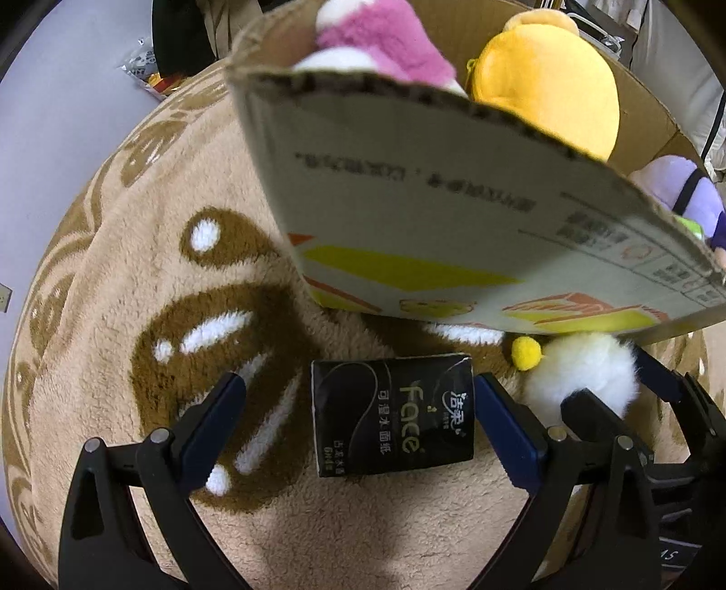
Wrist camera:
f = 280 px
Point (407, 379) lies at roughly 10.1 centimetres from the camera.
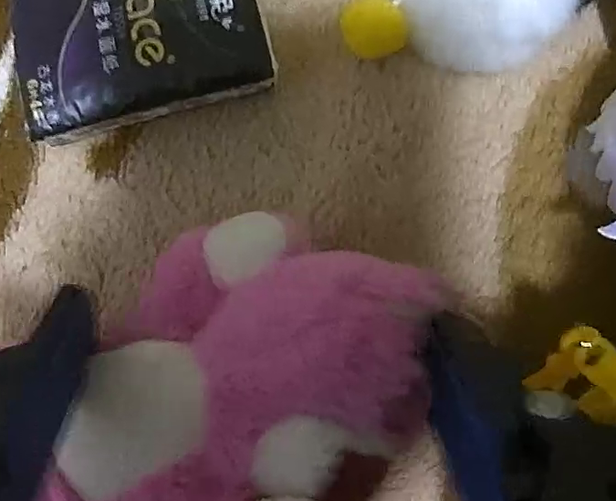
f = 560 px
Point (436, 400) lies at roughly 10.0 centimetres from the camera.
